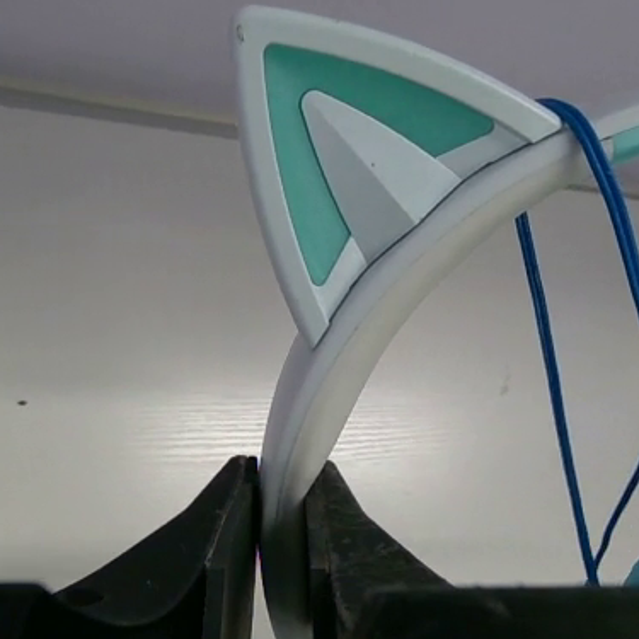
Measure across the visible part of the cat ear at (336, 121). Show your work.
Actual size ≈ 4.2 cm
Endpoints: (240, 13), (422, 218)
Size in the image = √((422 − 240)² + (218 − 13)²) = 274 px
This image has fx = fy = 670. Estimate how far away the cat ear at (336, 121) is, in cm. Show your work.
Distance from the camera = focal length × actual size ÷ size in the image = 670 × 4.2 ÷ 274 = 10.3 cm
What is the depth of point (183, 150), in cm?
49.5
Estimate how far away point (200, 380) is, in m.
0.458
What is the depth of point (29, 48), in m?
0.442
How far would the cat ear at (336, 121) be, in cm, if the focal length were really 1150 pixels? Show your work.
Distance from the camera = focal length × actual size ÷ size in the image = 1150 × 4.2 ÷ 274 = 17.6 cm
